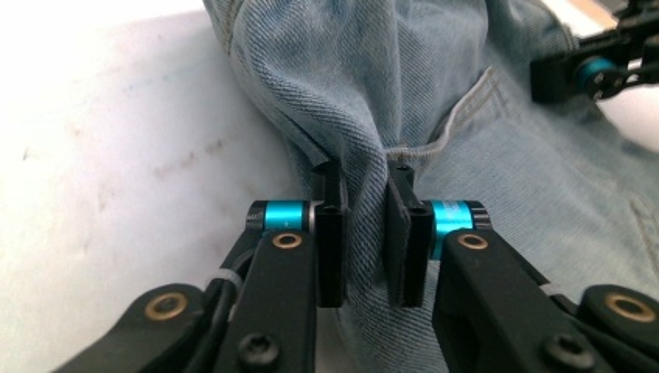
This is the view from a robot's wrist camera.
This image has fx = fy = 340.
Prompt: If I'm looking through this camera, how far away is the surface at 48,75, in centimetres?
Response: 12.2 centimetres

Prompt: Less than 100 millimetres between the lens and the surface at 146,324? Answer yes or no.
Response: Yes

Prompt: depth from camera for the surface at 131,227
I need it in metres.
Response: 0.103 metres

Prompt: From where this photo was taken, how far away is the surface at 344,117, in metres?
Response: 0.093 metres

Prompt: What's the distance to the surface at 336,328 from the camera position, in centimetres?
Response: 9.7 centimetres

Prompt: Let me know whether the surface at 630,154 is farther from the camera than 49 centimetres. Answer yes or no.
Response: No

